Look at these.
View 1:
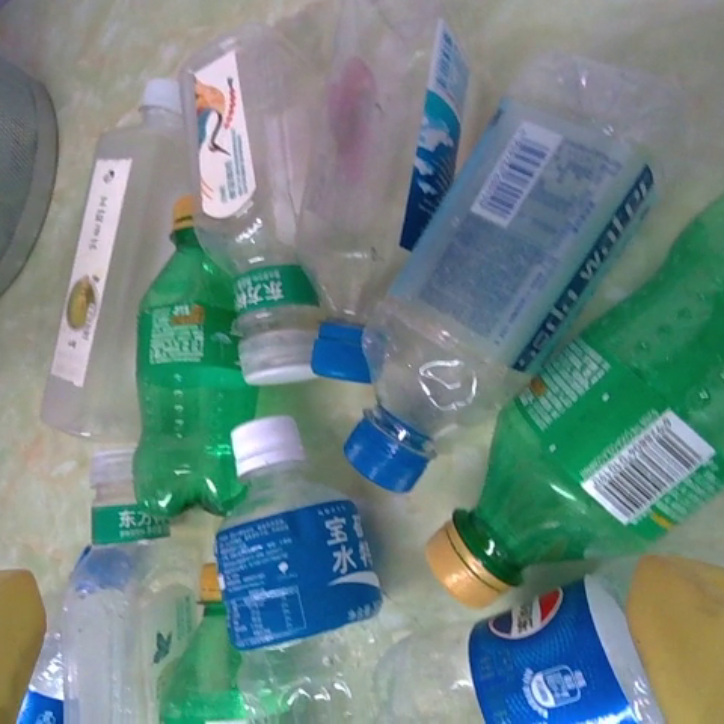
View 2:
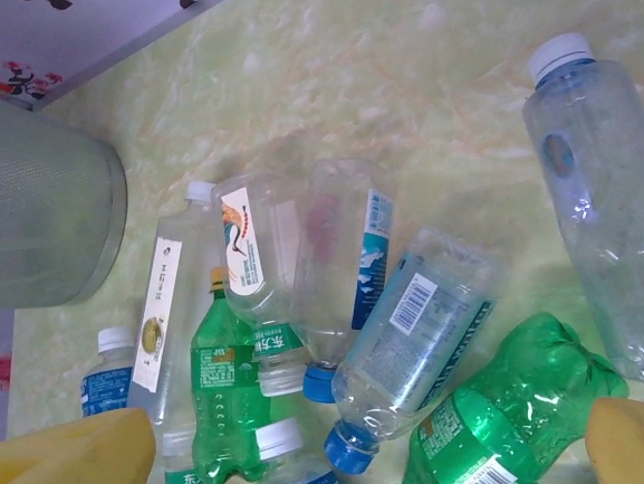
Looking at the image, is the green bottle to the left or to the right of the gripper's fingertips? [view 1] Right
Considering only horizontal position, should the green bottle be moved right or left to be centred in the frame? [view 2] Left
